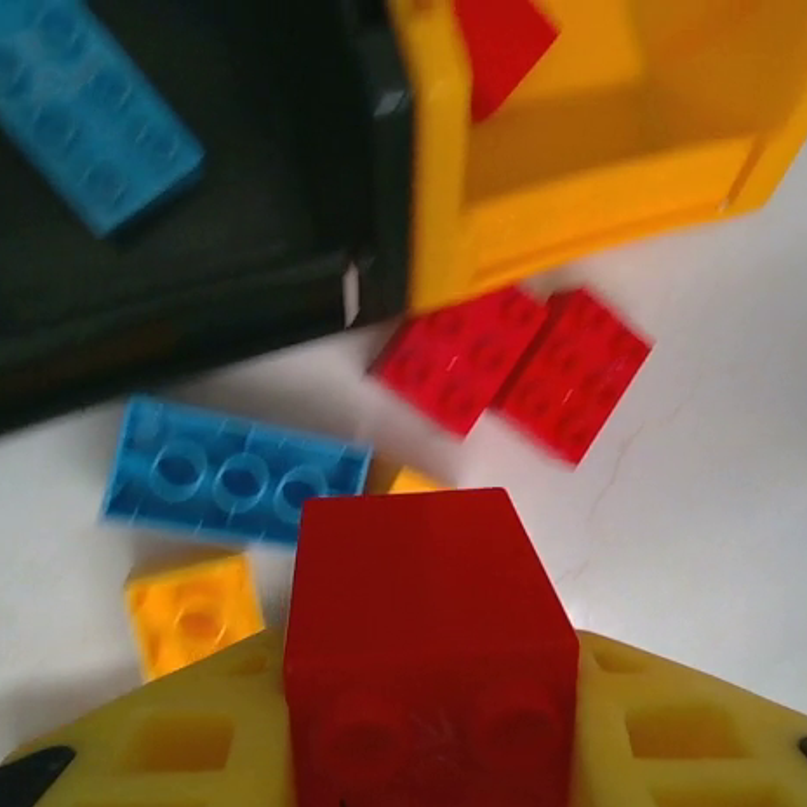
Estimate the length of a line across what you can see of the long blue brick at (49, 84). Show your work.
Physical size: about 3.3 cm
Opposite edges: (2, 126), (108, 33)
Size in pixels = sqrt((108 - 2)^2 + (126 - 33)^2) = 141 px
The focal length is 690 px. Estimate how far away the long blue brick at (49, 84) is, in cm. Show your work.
Depth = focal length * physical size / size in pixels = 690 * 3.3 / 141 = 16.1 cm
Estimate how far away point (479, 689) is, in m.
0.071
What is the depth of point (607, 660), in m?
0.081
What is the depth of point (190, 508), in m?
0.177
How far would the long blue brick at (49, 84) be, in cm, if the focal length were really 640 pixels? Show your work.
Depth = focal length * physical size / size in pixels = 640 * 3.3 / 141 = 15.0 cm
